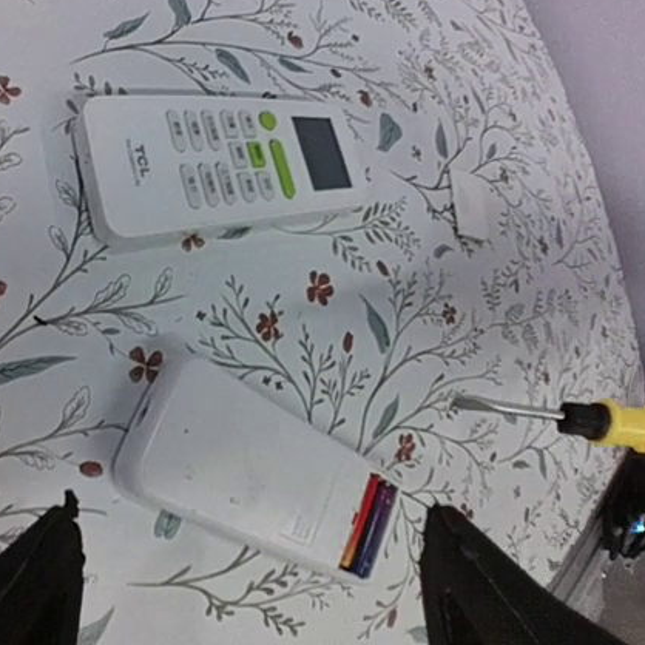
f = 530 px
Along the gripper's pointing direction, how far is the fingertip plane from the white remote seen at (173, 165)?
5.0 inches
Compared with the jaws, is the white remote seen at (173, 165) on the left or the right?
left
How close are the fingertips to the screwdriver seen at (613, 425), distance-wise?
5.8 inches
